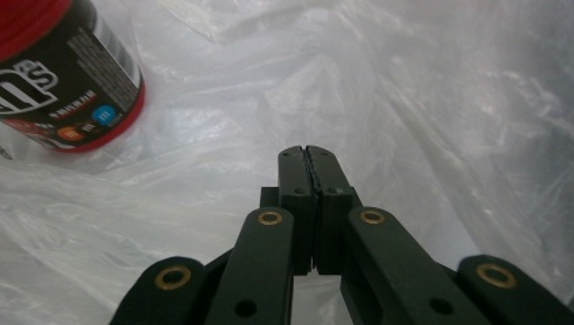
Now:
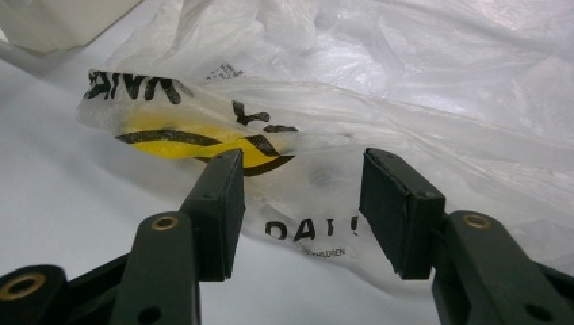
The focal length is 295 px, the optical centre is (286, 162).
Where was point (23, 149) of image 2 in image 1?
out of view
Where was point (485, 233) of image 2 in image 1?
on the gripper
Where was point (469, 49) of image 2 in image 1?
[250, 40]
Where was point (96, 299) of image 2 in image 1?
on the gripper
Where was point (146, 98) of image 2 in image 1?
out of view
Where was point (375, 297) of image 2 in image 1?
out of view
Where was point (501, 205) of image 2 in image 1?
hidden
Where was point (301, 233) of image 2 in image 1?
out of view
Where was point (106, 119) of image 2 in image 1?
out of view
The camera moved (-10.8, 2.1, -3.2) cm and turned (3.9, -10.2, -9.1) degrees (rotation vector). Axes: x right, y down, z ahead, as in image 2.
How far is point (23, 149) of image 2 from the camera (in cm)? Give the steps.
Match in image 1: out of view, so can't triangulate
Estimated depth ≈ 23.7 cm
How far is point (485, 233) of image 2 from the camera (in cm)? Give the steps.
Match in image 1: it moves with the camera, so can't triangulate
Estimated depth ≈ 6.4 cm
